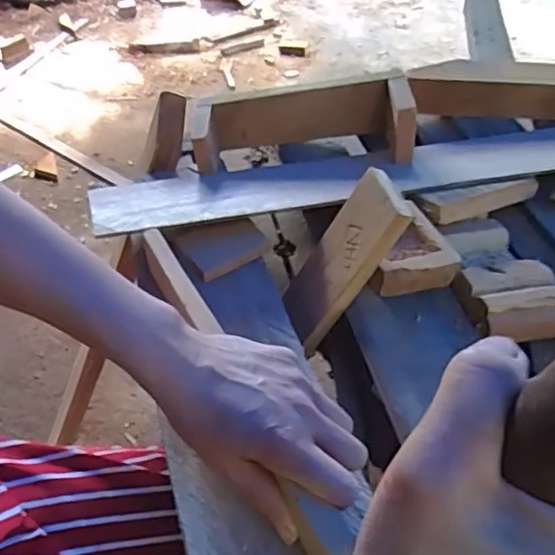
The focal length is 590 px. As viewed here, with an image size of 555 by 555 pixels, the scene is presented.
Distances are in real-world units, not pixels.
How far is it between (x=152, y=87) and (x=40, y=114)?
420 mm

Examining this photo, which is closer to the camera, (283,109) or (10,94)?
(283,109)

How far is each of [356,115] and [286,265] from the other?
16.9 cm

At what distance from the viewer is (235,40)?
7.901ft

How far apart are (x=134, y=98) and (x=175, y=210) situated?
1.721 meters

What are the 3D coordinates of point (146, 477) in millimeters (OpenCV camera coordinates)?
(-105, 160, 462)

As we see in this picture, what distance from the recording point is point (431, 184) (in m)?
0.545

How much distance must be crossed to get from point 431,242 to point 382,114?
0.510 feet

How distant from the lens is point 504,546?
0.162 m

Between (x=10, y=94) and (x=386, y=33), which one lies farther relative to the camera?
(x=386, y=33)

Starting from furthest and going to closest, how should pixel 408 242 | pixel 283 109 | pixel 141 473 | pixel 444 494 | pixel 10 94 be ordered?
pixel 10 94, pixel 283 109, pixel 408 242, pixel 141 473, pixel 444 494

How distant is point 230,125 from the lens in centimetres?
62.0

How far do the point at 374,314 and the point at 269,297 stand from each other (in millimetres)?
88

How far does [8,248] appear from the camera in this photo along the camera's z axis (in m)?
0.325

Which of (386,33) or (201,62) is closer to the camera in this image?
(201,62)

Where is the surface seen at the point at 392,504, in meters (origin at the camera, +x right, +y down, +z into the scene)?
(0.032, 0.064, 0.170)

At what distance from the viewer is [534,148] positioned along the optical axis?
612 mm

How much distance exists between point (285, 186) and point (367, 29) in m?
2.327

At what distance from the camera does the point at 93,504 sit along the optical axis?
0.433m

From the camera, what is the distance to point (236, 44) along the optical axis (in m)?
2.380

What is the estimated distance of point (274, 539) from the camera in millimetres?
362

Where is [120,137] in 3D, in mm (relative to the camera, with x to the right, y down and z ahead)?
(-533, -476, 1942)

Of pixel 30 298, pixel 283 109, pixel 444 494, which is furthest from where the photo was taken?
pixel 283 109
